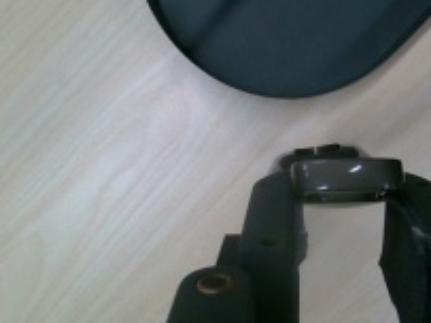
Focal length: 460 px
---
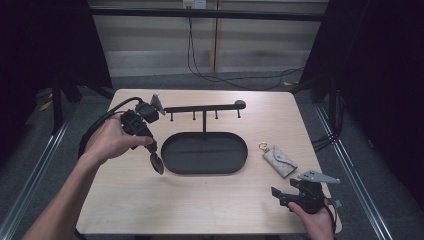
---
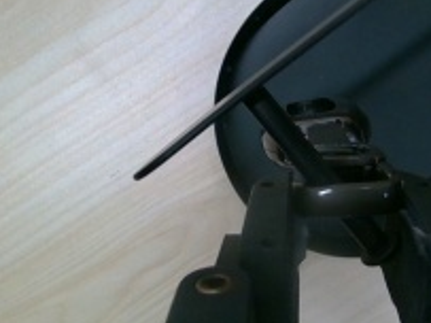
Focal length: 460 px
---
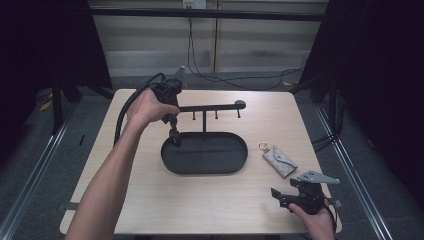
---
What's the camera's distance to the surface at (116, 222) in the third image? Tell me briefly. About 28.6 cm.
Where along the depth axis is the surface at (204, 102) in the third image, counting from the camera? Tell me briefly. About 26.5 cm from the camera.
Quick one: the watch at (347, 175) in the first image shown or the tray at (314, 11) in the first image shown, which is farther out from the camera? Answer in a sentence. The tray is further away.
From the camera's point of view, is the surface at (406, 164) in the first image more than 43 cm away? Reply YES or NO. NO
